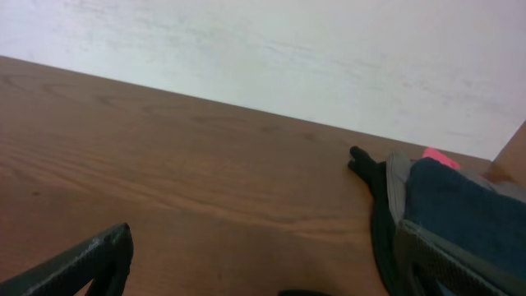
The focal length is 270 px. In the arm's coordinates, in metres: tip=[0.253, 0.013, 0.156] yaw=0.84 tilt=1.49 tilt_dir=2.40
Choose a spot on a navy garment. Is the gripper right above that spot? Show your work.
Navy garment: at (473, 216)
Where the gripper would land: below the image
Offset right in the image ≈ 0.288 m
Offset up in the image ≈ 0.183 m
Image right, in the arm's axes = (cos(yaw), sin(yaw)) = (cos(0.84), sin(0.84)) = (0.667, 0.745)
Image up, in the arm's axes = (-sin(yaw), cos(yaw)) = (-0.745, 0.667)
Move = offset right × image right + offset up × image up = 0.288 × (0.667, 0.745) + 0.183 × (-0.745, 0.667) = (0.056, 0.337) m
Target = tip + move = (0.253, 0.013) + (0.056, 0.337) = (0.309, 0.350) m
Distance to move = √(0.056² + 0.337²) = 0.342 m
Lined up (within 0.02 m)? 0.342 ≥ 0.02, so no
